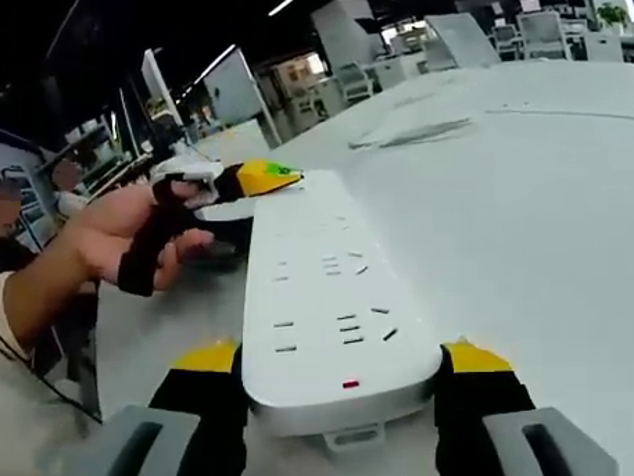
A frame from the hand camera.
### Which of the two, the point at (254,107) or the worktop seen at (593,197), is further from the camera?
The point at (254,107)

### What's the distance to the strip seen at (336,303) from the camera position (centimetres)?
Approx. 12.1 centimetres

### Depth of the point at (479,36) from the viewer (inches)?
Approx. 41.6 inches

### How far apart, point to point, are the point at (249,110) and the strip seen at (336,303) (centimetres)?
Approx. 259.3 centimetres

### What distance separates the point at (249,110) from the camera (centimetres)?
Approx. 236.5 centimetres

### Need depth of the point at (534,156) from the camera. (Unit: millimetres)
Approx. 216 millimetres

